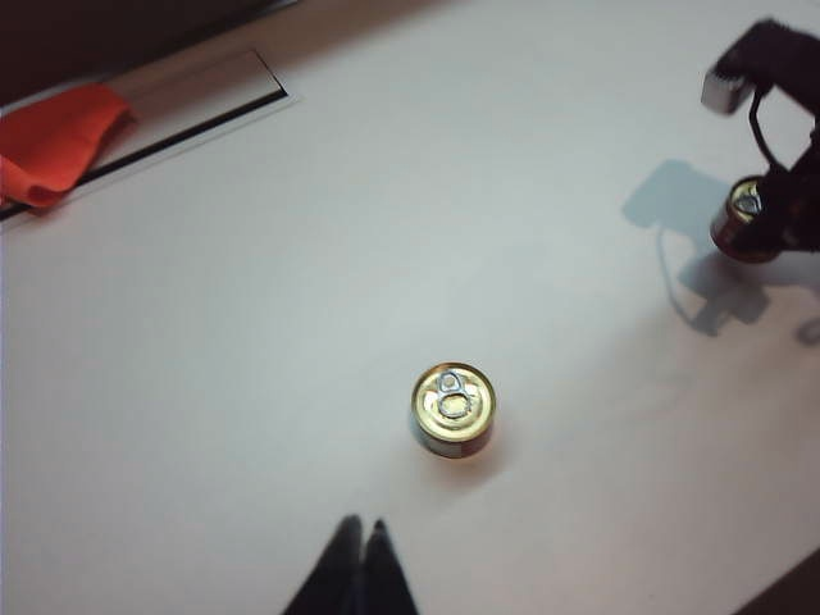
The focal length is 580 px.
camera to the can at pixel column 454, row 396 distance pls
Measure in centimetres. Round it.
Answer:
34
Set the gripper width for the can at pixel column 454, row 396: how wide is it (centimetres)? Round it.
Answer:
5
